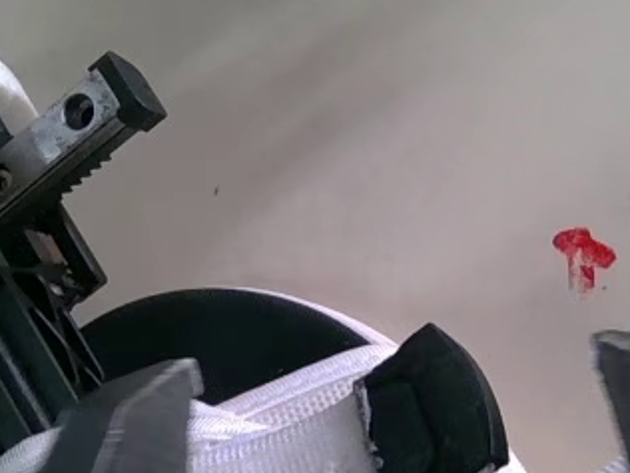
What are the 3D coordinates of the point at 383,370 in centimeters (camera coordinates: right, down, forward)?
(1.1, 2.1, 12.1)

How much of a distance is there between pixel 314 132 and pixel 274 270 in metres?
0.038

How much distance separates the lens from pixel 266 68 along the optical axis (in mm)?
218

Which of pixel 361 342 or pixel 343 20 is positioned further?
pixel 343 20

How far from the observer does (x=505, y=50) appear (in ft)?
0.620

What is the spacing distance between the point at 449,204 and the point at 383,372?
0.065m

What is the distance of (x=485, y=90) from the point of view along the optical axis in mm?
186

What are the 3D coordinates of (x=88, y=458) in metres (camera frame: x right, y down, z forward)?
(-0.022, 0.021, 0.073)

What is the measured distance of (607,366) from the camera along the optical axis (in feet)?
0.329

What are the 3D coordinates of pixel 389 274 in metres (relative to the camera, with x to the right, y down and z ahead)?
(0.017, 0.009, 0.175)

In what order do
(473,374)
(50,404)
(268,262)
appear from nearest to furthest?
(473,374) < (50,404) < (268,262)

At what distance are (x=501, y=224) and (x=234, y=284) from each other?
0.217 ft

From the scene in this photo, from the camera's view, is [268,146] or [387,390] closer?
[387,390]

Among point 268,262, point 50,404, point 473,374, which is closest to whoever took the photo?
point 473,374

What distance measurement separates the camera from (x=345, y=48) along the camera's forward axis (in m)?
0.211

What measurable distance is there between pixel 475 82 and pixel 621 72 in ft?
0.109

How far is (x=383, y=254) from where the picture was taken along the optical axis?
17.8cm

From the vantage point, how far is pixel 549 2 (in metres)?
0.190

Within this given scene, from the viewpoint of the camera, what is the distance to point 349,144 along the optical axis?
0.196 m

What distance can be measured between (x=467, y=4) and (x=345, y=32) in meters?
0.033

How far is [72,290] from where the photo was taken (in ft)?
0.575

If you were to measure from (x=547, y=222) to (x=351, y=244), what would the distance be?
1.77 inches
